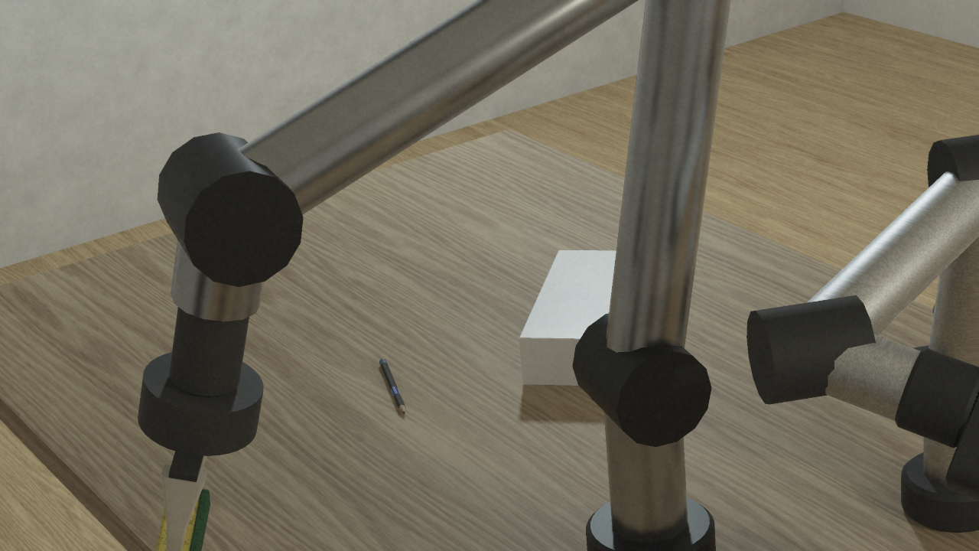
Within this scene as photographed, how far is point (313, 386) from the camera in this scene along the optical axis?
1.888 metres

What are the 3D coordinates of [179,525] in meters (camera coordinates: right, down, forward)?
(-0.215, 0.173, 1.311)

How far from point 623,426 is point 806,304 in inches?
8.35

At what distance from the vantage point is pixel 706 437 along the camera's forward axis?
5.657ft

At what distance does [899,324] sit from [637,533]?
0.515 m

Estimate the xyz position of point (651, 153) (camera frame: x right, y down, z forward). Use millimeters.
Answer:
(119, -90, 1390)

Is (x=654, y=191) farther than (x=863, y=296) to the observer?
Yes

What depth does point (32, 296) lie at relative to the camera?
2156mm

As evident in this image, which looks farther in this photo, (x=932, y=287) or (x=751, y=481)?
(x=932, y=287)

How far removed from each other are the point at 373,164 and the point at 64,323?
901mm

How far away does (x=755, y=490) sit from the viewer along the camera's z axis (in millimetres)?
1633

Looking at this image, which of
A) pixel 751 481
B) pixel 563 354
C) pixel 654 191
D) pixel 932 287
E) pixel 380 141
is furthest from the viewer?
pixel 932 287

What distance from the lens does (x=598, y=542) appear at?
1515 millimetres

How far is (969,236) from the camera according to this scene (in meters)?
1.352

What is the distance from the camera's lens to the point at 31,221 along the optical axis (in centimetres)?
463.7

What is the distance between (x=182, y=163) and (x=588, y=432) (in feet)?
2.015

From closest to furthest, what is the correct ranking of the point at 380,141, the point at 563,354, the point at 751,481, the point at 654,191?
the point at 380,141, the point at 654,191, the point at 751,481, the point at 563,354

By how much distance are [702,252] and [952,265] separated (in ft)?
2.232

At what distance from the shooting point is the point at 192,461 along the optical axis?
129.9cm

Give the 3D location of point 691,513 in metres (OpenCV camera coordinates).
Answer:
(0.165, 0.194, 1.540)

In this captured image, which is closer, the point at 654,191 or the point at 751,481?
the point at 654,191

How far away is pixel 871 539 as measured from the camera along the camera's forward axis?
154.7 cm

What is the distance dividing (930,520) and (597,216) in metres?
0.767
